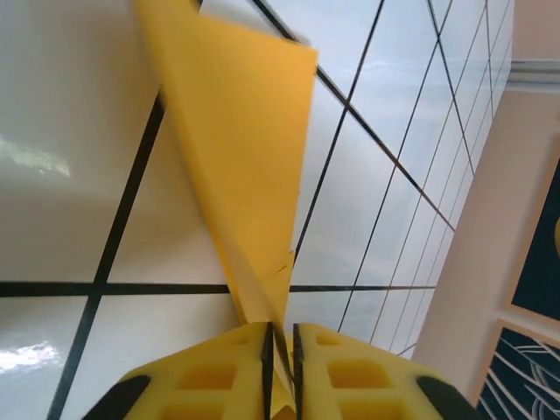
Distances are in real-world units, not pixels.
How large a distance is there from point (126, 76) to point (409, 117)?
22.2 cm

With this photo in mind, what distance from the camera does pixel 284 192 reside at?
15.4cm

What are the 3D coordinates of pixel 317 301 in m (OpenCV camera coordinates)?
(0.024, 0.056, 0.216)

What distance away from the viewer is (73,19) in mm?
75

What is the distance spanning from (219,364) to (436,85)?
0.961 feet

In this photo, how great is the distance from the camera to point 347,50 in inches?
6.47

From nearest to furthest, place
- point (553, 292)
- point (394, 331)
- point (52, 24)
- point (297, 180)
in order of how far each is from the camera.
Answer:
point (52, 24)
point (297, 180)
point (394, 331)
point (553, 292)

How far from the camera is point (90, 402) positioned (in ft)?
0.343

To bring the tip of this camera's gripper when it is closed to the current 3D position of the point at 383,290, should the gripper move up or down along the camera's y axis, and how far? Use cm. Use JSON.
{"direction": "down", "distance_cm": 4.1}

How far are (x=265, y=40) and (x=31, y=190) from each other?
85 millimetres

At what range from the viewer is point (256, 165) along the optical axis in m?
0.133

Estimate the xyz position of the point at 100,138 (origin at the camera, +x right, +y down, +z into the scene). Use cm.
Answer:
(-4.5, -1.8, 8.6)

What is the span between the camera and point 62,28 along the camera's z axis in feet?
0.241

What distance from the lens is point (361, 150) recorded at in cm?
20.7

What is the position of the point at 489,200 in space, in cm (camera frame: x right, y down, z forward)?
(38.5, -2.0, 62.6)

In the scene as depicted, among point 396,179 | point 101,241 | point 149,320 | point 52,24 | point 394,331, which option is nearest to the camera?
point 52,24

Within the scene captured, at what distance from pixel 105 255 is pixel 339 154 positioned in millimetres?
129

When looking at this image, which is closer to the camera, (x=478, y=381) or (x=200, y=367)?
(x=200, y=367)

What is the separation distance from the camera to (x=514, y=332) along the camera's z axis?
0.575m

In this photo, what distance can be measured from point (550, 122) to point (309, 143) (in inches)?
25.99

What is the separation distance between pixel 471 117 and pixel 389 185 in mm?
256

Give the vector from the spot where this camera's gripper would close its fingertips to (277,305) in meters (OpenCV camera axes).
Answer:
(-0.002, 0.014, 0.083)

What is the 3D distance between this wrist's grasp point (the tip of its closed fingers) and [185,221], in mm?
49

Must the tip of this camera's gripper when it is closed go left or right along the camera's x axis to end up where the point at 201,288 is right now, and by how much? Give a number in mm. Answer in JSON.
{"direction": "left", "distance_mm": 30}

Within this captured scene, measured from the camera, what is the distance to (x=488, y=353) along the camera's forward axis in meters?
0.587

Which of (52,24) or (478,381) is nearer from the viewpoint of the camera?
(52,24)

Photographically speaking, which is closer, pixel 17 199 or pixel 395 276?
pixel 17 199
